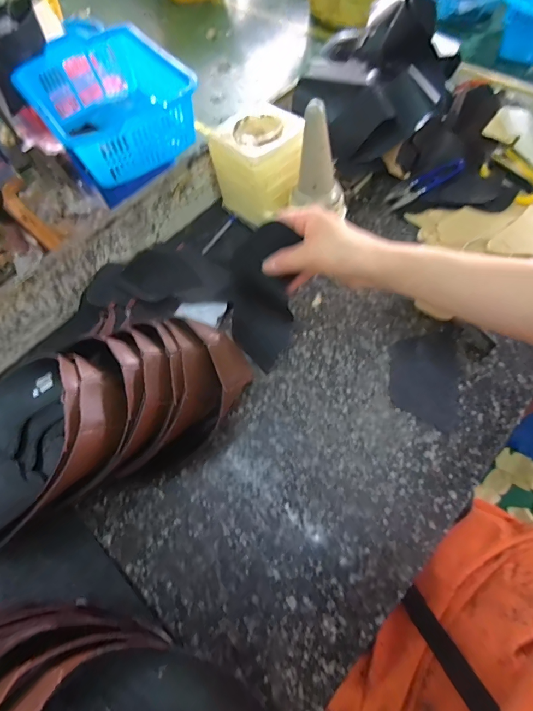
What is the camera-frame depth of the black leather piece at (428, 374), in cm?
44.8
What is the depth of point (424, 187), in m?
0.563
